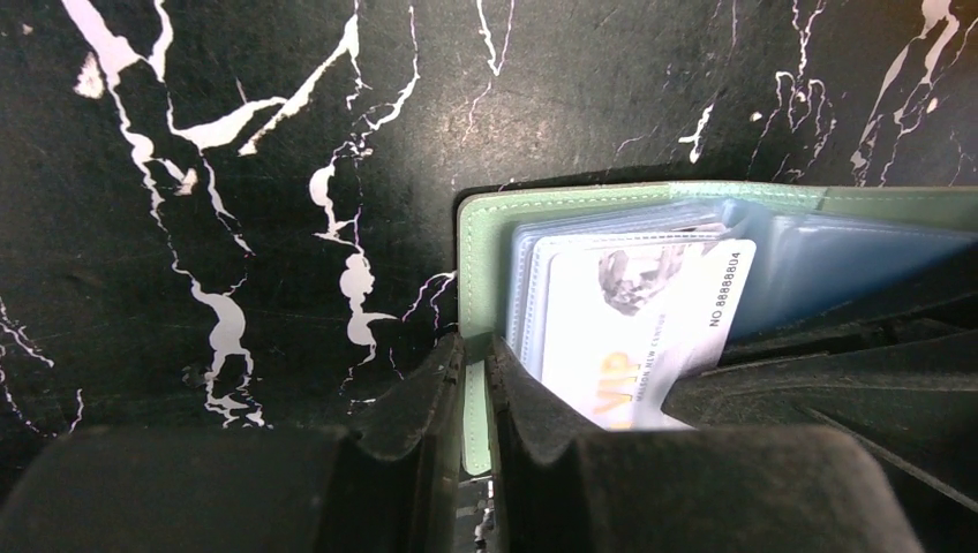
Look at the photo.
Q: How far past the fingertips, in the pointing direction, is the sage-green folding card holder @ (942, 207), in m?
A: 0.032
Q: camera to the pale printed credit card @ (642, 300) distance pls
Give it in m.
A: 0.137
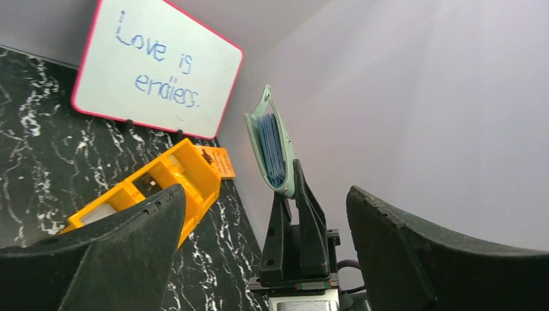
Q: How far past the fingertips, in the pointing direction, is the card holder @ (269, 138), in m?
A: 0.081
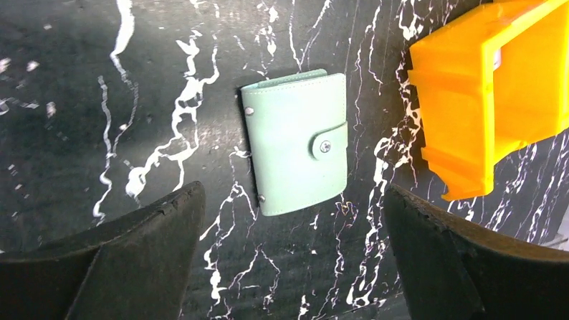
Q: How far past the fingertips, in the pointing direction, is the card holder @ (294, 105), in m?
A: 0.086
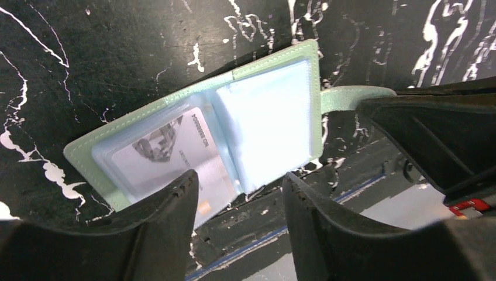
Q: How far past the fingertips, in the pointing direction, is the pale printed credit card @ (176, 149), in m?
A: 0.009
